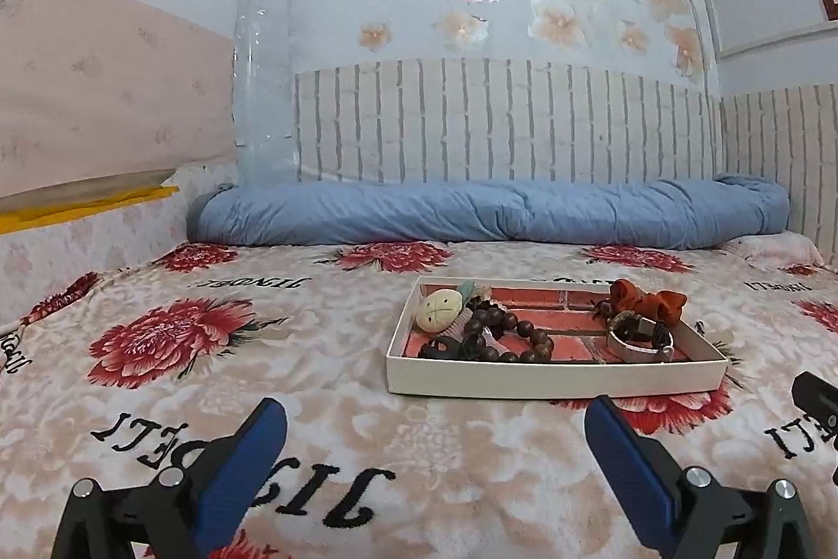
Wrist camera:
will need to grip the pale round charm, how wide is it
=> ~3.9 cm
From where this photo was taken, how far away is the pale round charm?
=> ~37.8 cm
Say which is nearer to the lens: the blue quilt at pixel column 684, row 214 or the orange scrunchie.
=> The orange scrunchie
